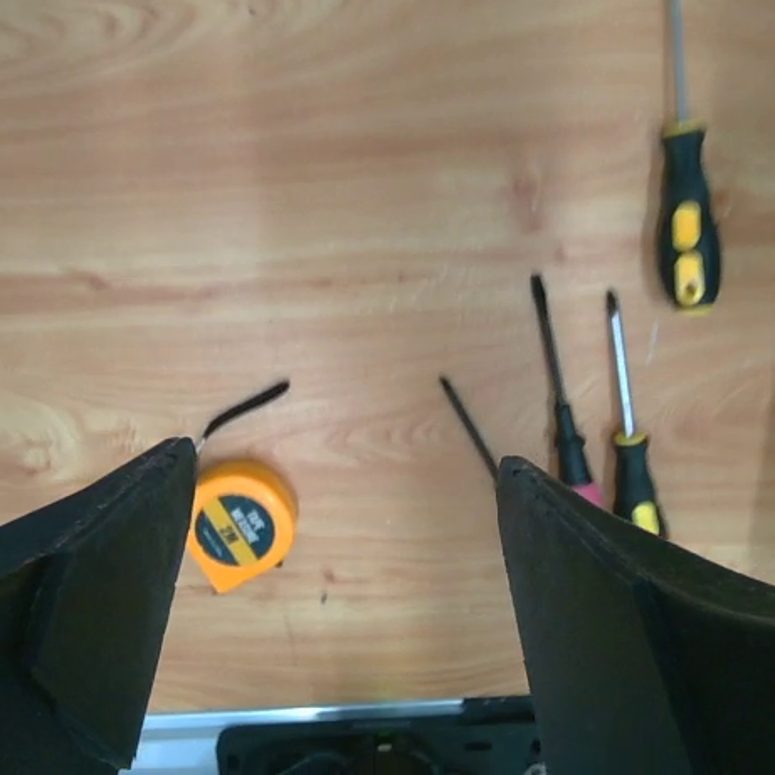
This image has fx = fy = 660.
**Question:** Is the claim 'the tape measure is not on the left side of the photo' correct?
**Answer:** No

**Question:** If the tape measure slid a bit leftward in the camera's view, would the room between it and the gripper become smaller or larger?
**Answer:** Larger

